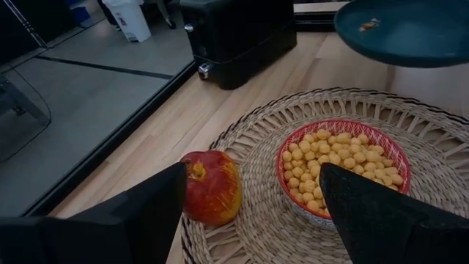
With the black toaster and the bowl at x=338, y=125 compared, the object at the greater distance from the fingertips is the black toaster.
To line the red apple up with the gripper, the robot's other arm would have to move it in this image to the right.
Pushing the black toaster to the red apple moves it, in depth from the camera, closer
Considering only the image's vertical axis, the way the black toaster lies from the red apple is up.
